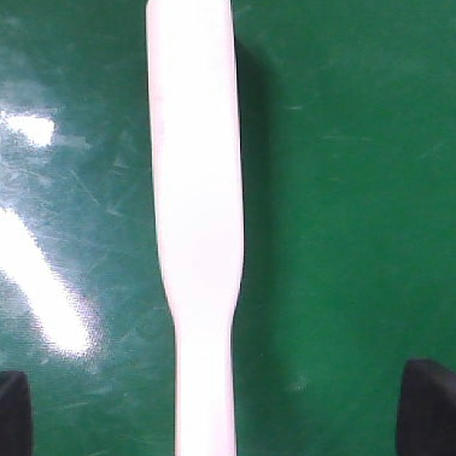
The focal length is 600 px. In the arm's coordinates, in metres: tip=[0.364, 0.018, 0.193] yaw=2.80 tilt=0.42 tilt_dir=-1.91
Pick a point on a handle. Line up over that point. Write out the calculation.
Handle: at (191, 52)
Where the gripper would land: (208, 347)
Gap right in the image ≈ -0.010 m
Gap up in the image ≈ 0.130 m
Image right, in the arm's axes = (cos(yaw), sin(yaw)) = (cos(2.80), sin(2.80)) = (-0.942, 0.335)
Image up, in the arm's axes = (-sin(yaw), cos(yaw)) = (-0.335, -0.942)
Move = gap right * image right + gap up * image up = -0.010 * (-0.942, 0.335) + 0.130 * (-0.335, -0.942) = (-0.034, -0.126) m
Goal = tip + move = (0.364, 0.018) + (-0.034, -0.126) = (0.330, -0.108) m
Distance to move = sqrt((-0.034)^2 + (-0.126)^2) = 0.131 m
Lined up before moving (within 0.02 m)? 0.131 >= 0.02, so no
